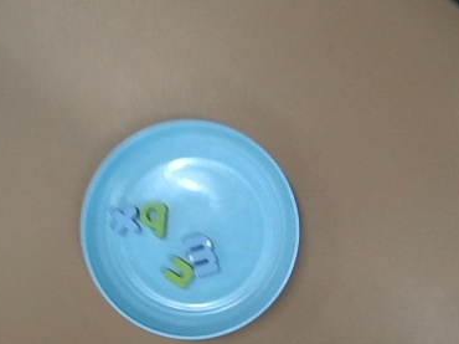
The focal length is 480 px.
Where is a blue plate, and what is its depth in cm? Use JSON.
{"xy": [191, 222], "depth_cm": 46.1}
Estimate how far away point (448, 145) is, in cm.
45.9
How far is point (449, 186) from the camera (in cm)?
46.0
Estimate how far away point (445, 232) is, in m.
0.462
